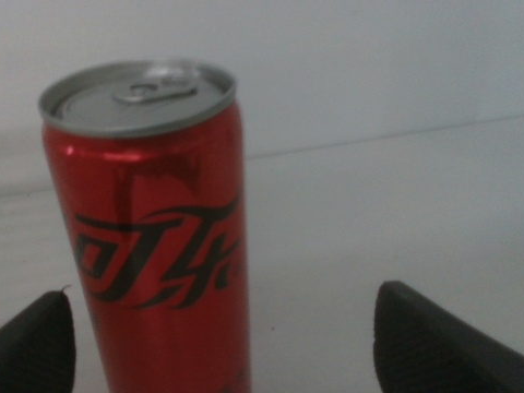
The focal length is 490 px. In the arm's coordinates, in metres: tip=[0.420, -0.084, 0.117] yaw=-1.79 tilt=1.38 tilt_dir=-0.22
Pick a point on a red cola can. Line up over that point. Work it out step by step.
Red cola can: pixel (146, 229)
Spot straight below the gripper: below the picture
Offset right in the picture ≈ -0.020 m
Offset up in the picture ≈ 0.020 m
Picture right, in the arm's axes = (cos(yaw), sin(yaw)) = (cos(-1.79), sin(-1.79)) = (-0.217, -0.976)
Picture up, in the arm's axes = (-sin(yaw), cos(yaw)) = (0.976, -0.217)
Move = offset right * picture right + offset up * picture up = -0.020 * (-0.217, -0.976) + 0.020 * (0.976, -0.217) = (0.024, 0.015) m
Target = tip + move = (0.420, -0.084) + (0.024, 0.015) = (0.444, -0.069) m
Distance to move = sqrt(0.024^2 + 0.015^2) = 0.028 m
Lined up before the move (within 0.02 m)? 0.028 >= 0.02, so no
